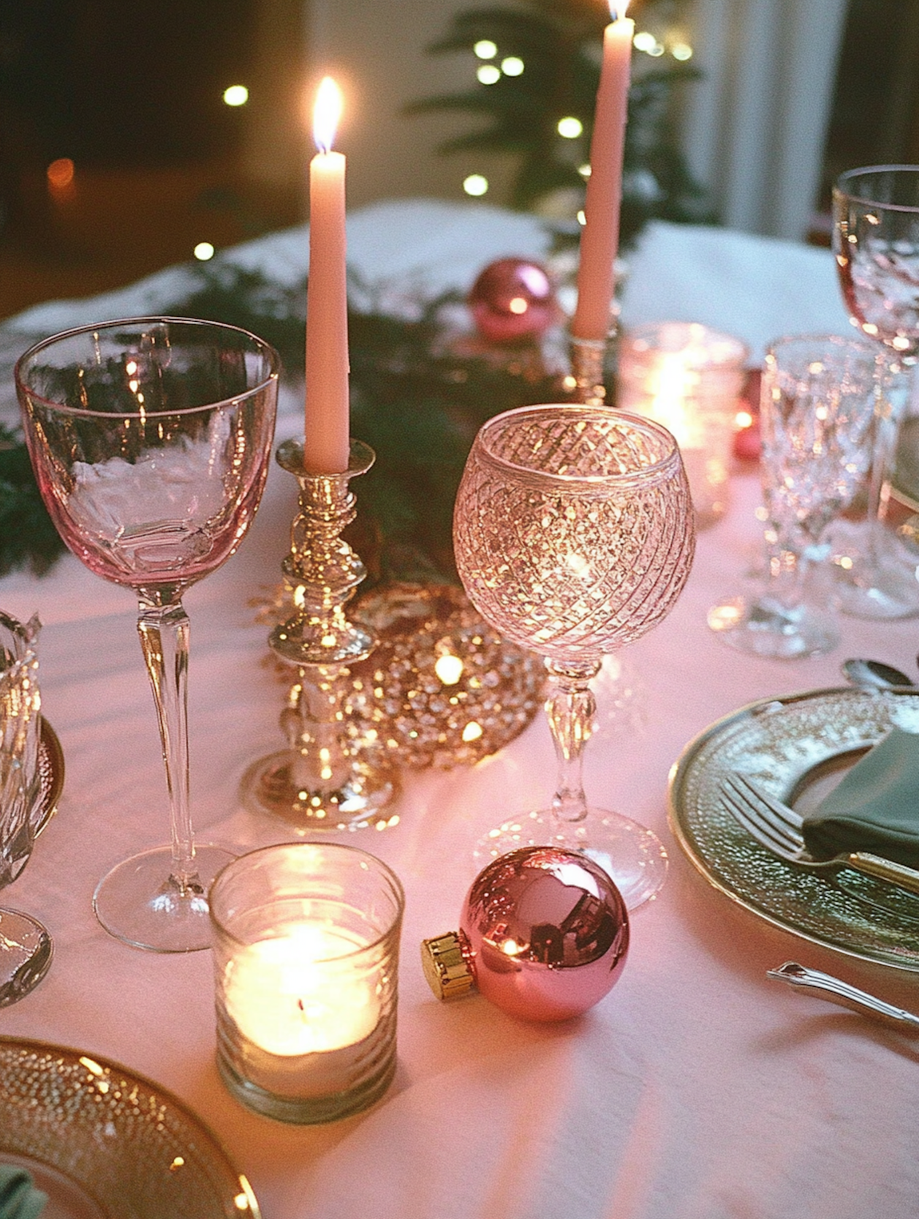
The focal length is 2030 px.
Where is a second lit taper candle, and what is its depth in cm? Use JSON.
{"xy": [325, 296], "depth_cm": 69.3}
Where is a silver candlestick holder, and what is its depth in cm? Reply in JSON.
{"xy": [320, 667], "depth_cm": 73.9}
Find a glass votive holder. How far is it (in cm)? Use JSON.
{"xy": [306, 979], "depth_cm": 60.0}
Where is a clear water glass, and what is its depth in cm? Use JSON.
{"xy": [805, 487], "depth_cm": 86.5}
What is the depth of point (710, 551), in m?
0.944
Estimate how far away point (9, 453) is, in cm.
87.9
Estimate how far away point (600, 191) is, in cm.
81.2
